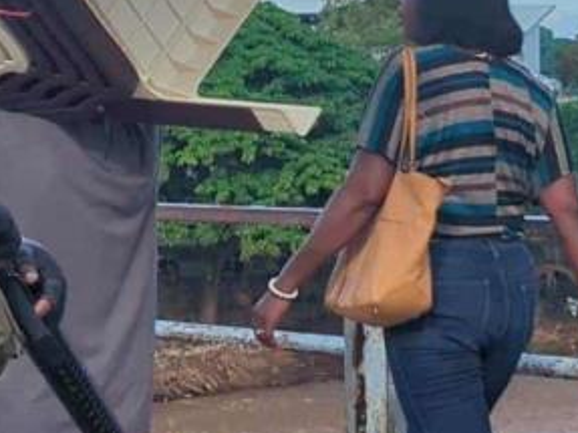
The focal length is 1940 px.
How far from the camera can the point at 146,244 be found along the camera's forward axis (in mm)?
3431

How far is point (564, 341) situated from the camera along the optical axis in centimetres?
2031

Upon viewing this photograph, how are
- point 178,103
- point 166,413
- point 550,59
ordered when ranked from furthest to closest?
point 550,59
point 166,413
point 178,103

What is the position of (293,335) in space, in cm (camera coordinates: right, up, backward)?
(1, -26, -423)

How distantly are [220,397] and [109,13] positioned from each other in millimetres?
18502

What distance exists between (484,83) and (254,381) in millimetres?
18717

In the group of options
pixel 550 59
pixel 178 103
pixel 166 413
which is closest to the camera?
pixel 178 103

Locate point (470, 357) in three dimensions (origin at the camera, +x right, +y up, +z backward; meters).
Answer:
(0.33, -0.26, -3.55)

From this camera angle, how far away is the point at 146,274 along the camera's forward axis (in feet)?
11.2

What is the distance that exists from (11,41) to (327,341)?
1421mm

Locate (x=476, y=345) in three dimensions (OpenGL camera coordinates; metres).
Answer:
(0.34, -0.24, -3.54)

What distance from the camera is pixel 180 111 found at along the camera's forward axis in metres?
3.31

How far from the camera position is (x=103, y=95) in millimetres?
3274

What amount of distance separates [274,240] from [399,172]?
1947 centimetres

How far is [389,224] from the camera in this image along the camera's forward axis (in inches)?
137

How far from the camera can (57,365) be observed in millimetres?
2880

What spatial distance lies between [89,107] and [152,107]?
11 cm

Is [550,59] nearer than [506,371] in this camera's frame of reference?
No

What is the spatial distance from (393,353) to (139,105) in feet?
2.29

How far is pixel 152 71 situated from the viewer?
135 inches

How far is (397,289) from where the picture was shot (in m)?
3.44
